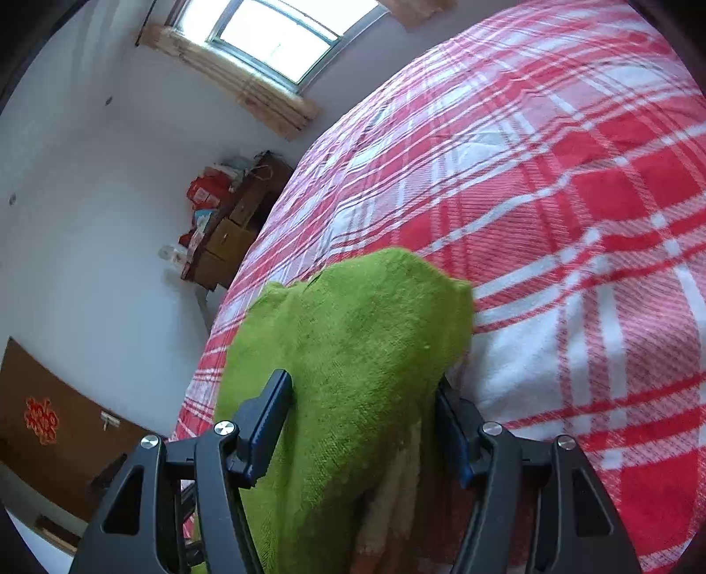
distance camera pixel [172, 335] Roughly 1.645 m
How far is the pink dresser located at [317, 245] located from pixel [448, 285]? No pink dresser in view
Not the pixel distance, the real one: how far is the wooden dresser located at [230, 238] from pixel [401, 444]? Roughly 1.751 m
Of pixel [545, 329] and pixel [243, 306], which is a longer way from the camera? Pixel [243, 306]
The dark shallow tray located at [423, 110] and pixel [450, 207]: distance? Dark shallow tray not found
